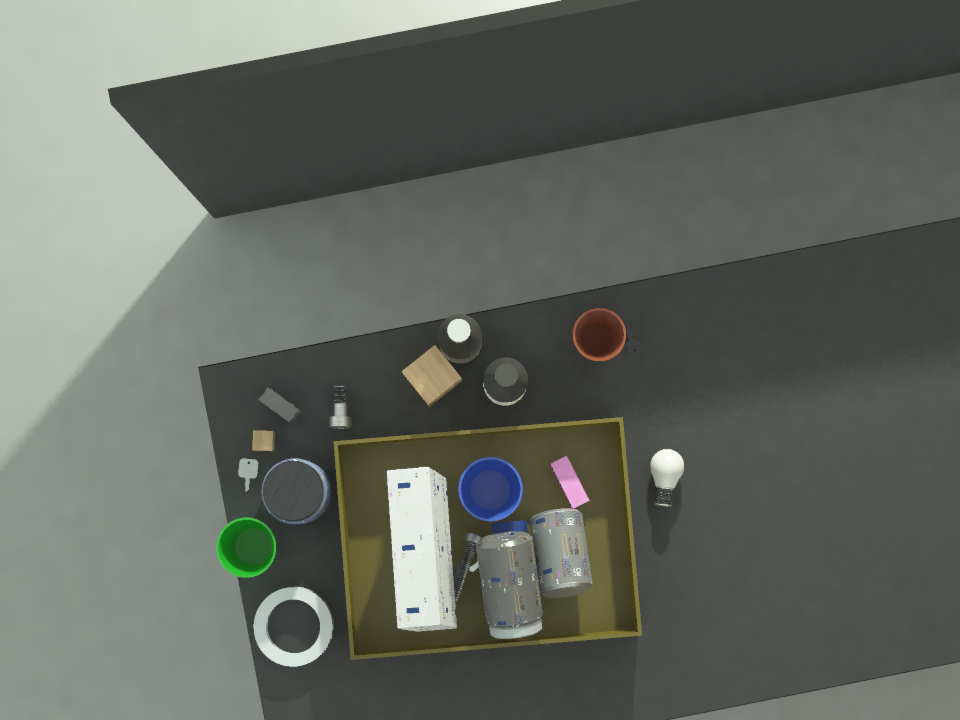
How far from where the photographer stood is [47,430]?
149.06 inches

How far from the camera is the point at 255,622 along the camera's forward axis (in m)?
3.000

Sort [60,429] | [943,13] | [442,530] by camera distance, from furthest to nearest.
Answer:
[60,429], [943,13], [442,530]

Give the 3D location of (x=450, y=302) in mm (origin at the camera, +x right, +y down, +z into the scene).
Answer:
(-52, -101, 3801)

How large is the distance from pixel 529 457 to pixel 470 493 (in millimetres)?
98

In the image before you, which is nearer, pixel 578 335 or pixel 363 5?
pixel 578 335

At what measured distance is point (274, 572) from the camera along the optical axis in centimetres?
302.9

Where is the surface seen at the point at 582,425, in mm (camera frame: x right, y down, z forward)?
(143, 91, 3006)

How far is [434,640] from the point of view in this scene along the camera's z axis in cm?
301.8

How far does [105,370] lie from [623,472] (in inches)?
47.11

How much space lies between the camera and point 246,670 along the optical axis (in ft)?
12.318

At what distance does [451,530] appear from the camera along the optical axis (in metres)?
3.029

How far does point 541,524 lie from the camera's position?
2962mm

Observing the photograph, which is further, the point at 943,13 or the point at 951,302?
the point at 943,13

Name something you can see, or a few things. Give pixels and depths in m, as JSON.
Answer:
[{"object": "bolt", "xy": [465, 561], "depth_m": 2.981}, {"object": "box", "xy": [421, 550], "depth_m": 2.815}]

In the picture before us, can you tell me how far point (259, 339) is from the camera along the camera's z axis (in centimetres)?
379.7

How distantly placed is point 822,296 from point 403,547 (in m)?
0.715

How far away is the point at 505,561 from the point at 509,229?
104.6 cm
